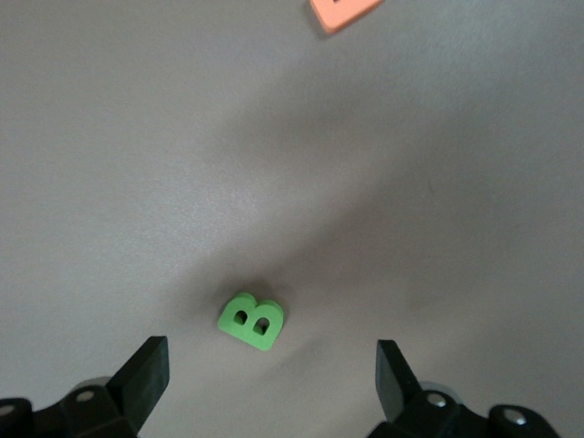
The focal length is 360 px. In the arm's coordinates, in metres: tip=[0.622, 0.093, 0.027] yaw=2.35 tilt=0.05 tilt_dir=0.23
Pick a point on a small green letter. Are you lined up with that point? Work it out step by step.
Small green letter: at (252, 321)
Where the gripper would land: (276, 333)
Gap right in the image: about -0.012 m
Gap up in the image: about 0.008 m
Image right, in the arm's axes = (cos(yaw), sin(yaw)) = (cos(2.35), sin(2.35)) = (-0.703, 0.711)
Image up, in the arm's axes = (-sin(yaw), cos(yaw)) = (-0.711, -0.703)
Move = gap right * image right + gap up * image up = -0.012 * (-0.703, 0.711) + 0.008 * (-0.711, -0.703) = (0.003, -0.014) m
Target = tip + move = (0.622, 0.093) + (0.003, -0.014) = (0.625, 0.079) m
Length of the move = sqrt(0.003^2 + (-0.014)^2) = 0.014 m
Lined up (within 0.02 m)? 0.014 < 0.02, so yes
